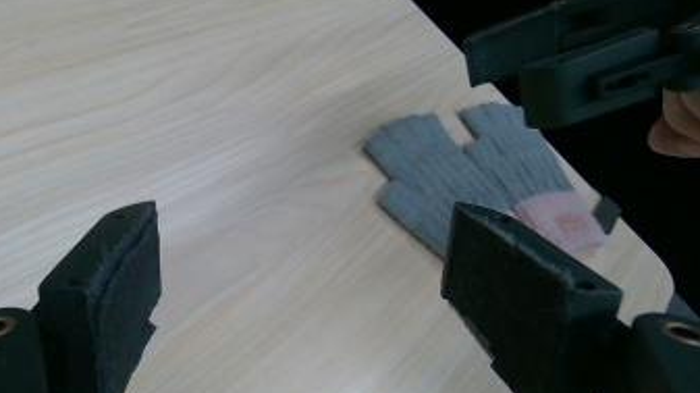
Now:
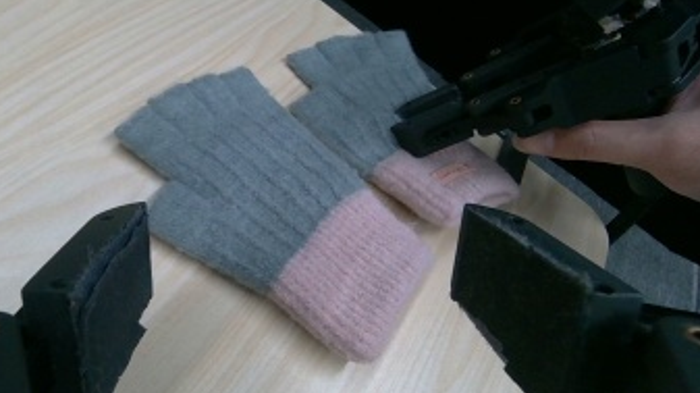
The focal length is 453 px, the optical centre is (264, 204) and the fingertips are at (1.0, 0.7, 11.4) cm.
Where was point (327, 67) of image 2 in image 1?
[487, 122]
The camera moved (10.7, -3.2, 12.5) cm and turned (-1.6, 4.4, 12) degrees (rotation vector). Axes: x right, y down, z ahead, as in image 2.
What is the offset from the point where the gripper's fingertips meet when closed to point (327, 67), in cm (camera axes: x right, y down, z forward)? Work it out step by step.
Match in image 1: (487, 122)
Lens distortion: small
Without the rotation = (487, 122) rotated by (1.6, -4.4, -12) degrees = (425, 72)
Shift in x = 425 − 327 = 98 px
Pixels from centre = 425 − 264 = 161 px
Depth = (focal length × move right − pixels from centre × move ahead) / shift = (453 × 10.7 − 161 × 12.5) / 98 = (4847.1 − 2012.5) / 98 = 2834.6 / 98 = 28.9 cm
Right of the camera = (x − centre x) × depth / focal length = (327 − 264) × 28.9 / 453 = 4.0 cm
Down from the camera = (y − centre y) × depth / focal length = (67 − 204) × 28.9 / 453 = -8.7 cm
Offset = (right, down, depth) − fingertips = (4.0, -8.7, 28.9) − (1.0, 0.7, 11.4) = (3.0, -9.4, 17.5) cm
If I closed now, would that point be between the fingertips? no
